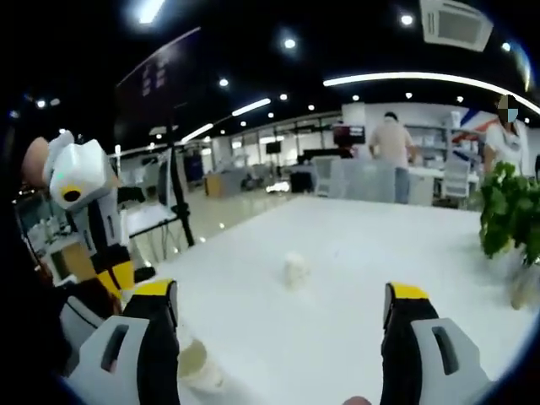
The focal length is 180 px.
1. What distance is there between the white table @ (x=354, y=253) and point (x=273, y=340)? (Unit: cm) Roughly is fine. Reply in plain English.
It comes to 36 cm.
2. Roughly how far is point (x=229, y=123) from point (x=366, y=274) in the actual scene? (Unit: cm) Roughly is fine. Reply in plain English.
Looks like 616 cm.
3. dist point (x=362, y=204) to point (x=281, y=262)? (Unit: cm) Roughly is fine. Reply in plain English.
I'd say 68 cm.
